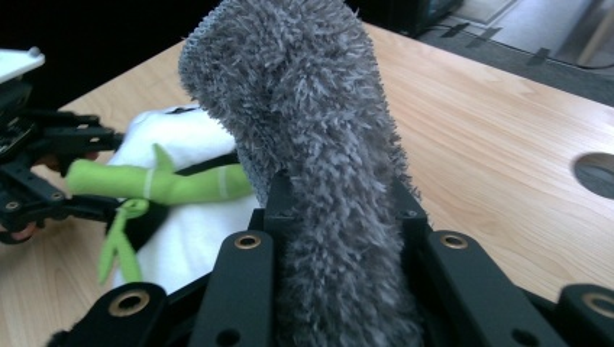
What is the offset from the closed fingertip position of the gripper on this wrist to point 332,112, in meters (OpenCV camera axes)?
(-0.002, -0.023, -0.029)

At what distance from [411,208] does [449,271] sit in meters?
0.023

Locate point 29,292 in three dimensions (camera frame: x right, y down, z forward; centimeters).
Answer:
(-24.1, 10.5, 27.3)

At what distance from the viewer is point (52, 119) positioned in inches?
10.22

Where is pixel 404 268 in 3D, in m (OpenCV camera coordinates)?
(0.024, 0.023, 0.075)

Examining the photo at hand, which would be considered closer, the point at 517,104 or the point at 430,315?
the point at 430,315

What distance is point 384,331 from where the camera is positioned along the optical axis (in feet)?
0.216

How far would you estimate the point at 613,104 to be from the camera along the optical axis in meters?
1.086

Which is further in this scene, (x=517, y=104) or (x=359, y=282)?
(x=517, y=104)

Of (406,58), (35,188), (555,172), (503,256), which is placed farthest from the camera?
(406,58)

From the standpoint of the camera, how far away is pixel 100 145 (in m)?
0.275

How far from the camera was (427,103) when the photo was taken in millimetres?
339

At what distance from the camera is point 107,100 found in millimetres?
437

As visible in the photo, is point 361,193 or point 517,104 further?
point 517,104

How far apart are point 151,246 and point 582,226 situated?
299mm

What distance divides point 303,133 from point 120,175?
0.129 meters

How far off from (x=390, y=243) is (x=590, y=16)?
5.538ft

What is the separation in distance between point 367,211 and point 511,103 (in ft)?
1.066

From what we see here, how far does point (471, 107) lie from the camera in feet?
1.067

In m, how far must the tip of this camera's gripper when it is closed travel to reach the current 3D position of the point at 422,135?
0.231

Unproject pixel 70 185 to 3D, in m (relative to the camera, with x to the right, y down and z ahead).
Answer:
(-0.121, 0.007, 0.160)

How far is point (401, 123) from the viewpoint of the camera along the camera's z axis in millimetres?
327

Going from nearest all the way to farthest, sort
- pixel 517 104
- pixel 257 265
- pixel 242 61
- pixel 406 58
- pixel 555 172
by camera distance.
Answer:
pixel 257 265, pixel 242 61, pixel 555 172, pixel 517 104, pixel 406 58

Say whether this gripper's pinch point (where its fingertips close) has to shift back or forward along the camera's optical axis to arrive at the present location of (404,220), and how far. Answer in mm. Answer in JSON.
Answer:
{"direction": "back", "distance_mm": 34}

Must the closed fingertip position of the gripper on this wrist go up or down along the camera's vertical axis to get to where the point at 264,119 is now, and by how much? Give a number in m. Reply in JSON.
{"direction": "up", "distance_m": 0.023}

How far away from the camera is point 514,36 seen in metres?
1.394

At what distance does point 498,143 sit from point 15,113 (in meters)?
0.401
